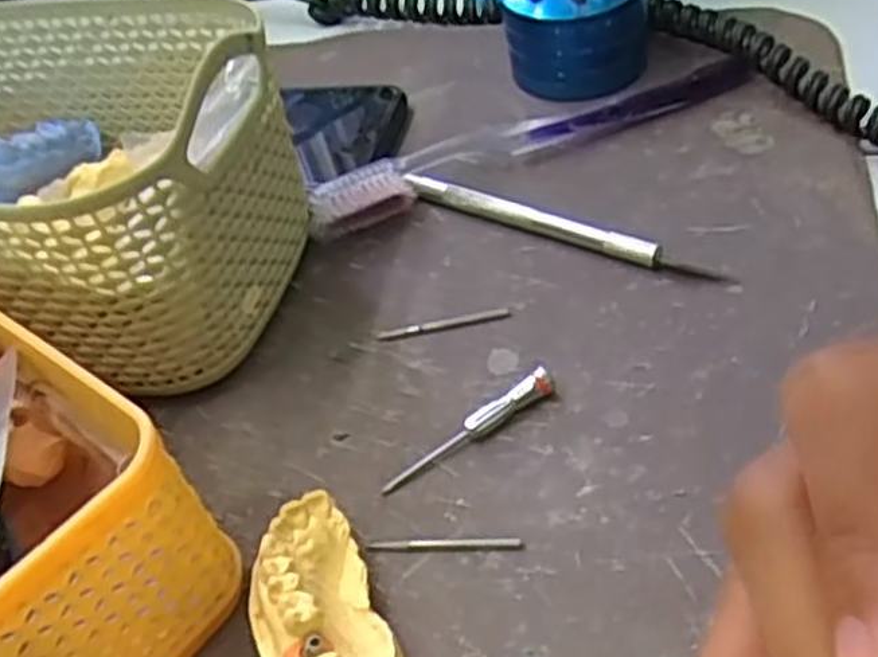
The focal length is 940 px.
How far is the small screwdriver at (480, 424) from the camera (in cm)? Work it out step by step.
Opposite edges: (381, 496), (552, 377)
Real size across the line of sight ≈ 6.1 cm
Size in the image = √((552 − 381)² + (496 − 377)²) = 208 px
Depth = focal length × real size / size in the image = 940 × 6.1 / 208 = 27.6 cm
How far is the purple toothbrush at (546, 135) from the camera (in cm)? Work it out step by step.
Opposite edges: (309, 218), (737, 63)
Real size across the line of sight ≈ 17.6 cm
Size in the image = √((737 − 309)² + (218 − 63)²) = 455 px
Depth = focal length × real size / size in the image = 940 × 17.6 / 455 = 36.4 cm
